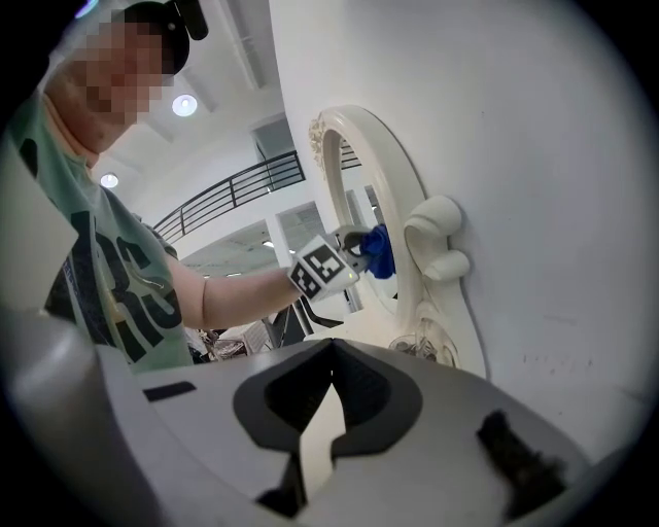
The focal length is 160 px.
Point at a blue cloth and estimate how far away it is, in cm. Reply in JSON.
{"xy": [376, 244], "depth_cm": 28.6}
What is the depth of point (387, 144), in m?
0.158
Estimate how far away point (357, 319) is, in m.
0.725
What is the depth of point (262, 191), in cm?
306.4
